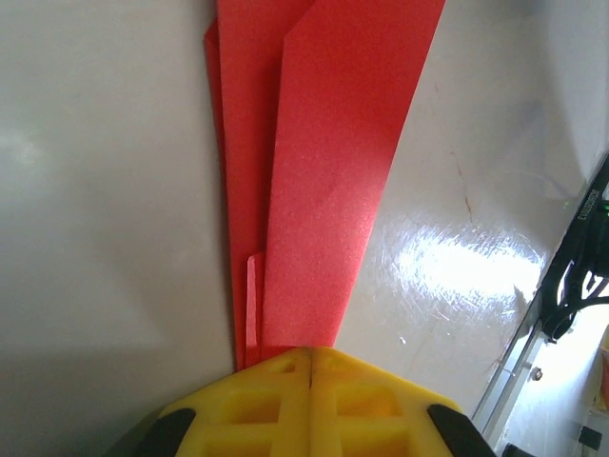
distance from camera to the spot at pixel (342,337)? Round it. Roughly 0.10m.
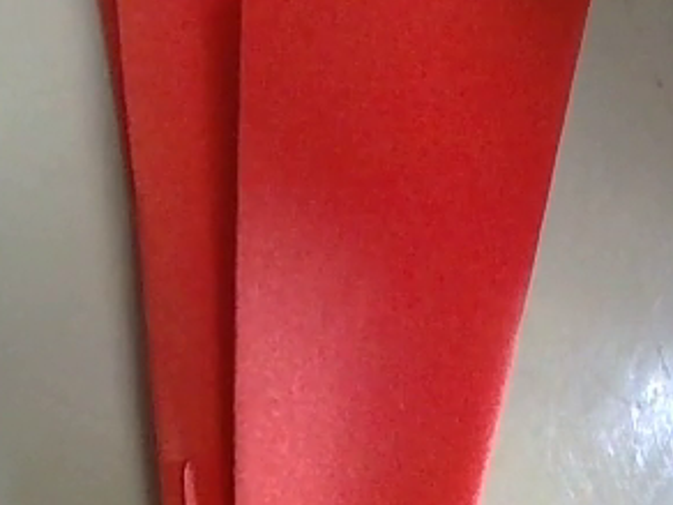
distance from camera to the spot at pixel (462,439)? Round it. Roughly 0.09m.
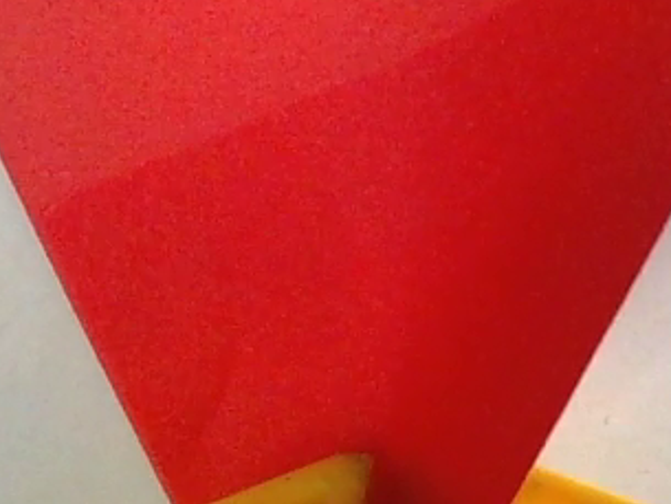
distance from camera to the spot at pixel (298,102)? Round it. Roughly 0.09m.
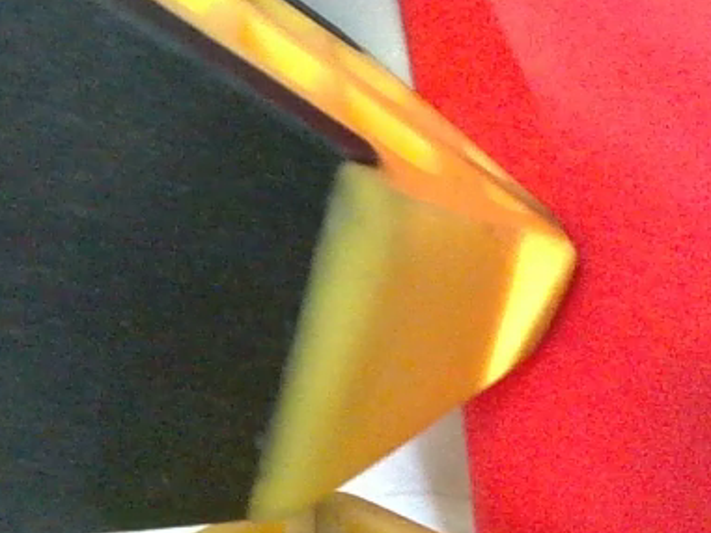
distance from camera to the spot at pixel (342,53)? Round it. Roughly 0.08m.
